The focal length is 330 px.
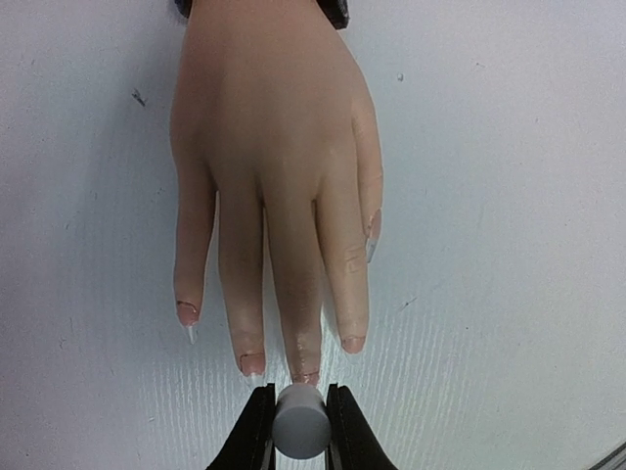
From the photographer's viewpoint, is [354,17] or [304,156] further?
[354,17]

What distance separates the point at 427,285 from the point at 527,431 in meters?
0.165

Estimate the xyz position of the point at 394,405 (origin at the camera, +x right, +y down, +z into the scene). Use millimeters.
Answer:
(48, 95, 158)

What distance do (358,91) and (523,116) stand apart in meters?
0.132

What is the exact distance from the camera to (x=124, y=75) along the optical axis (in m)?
0.133

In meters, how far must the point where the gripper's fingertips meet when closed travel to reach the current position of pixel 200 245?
0.063

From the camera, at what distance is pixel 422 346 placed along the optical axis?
0.528 feet

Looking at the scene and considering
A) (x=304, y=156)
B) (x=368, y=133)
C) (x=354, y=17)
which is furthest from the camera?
(x=354, y=17)

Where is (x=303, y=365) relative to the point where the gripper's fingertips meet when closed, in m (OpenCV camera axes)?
(-0.001, 0.001, 0.029)

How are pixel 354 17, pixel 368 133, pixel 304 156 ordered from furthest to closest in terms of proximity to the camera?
pixel 354 17 > pixel 368 133 > pixel 304 156

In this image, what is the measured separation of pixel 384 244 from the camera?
15.7 cm

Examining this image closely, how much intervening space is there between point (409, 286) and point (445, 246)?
0.096 feet

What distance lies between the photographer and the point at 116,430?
0.424 feet

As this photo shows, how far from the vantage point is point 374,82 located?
0.157 metres

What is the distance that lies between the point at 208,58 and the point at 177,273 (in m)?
0.078

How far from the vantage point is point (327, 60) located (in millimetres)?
118

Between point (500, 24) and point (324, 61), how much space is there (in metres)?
0.166

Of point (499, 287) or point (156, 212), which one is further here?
point (499, 287)

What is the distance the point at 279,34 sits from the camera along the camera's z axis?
109mm

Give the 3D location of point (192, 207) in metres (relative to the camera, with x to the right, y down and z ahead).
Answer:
(-0.040, -0.008, 0.113)

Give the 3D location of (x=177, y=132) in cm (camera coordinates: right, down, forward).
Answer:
(-4.5, -3.4, 10.8)

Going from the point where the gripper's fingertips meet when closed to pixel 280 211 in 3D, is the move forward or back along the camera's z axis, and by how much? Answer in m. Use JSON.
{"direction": "forward", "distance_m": 0.018}

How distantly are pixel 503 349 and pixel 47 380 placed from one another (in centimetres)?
26.0

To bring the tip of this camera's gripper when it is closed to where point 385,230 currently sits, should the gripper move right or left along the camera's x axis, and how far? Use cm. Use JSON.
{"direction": "right", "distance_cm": 3.9}

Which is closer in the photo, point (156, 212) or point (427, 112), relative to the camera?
point (156, 212)

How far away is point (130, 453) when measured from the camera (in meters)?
0.130

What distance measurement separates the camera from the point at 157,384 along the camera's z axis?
13.5 cm
